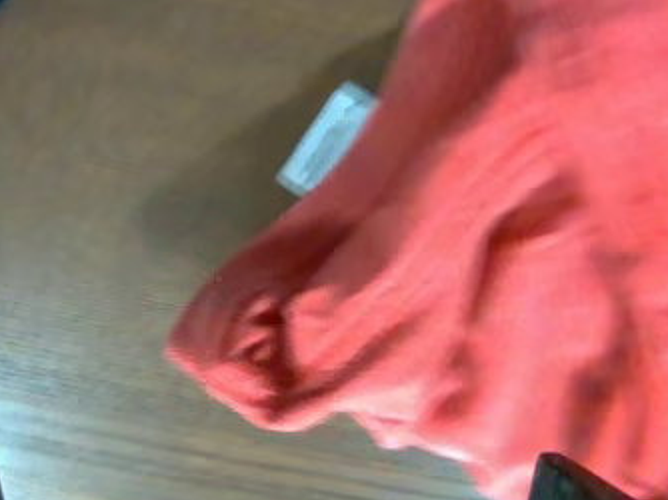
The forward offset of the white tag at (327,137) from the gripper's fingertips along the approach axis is 4.8 inches.
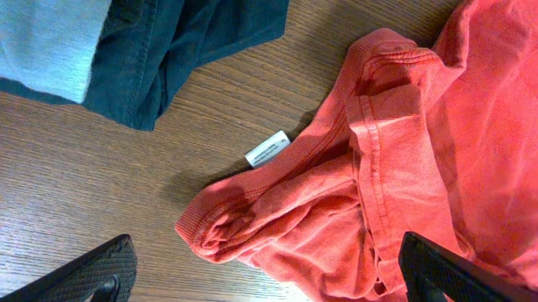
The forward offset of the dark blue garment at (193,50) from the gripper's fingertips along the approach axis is 3.4 inches.
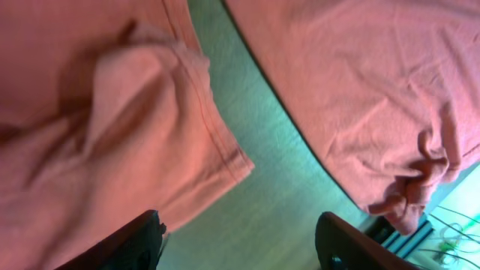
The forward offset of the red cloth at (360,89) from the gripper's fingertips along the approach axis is 6.3 inches.
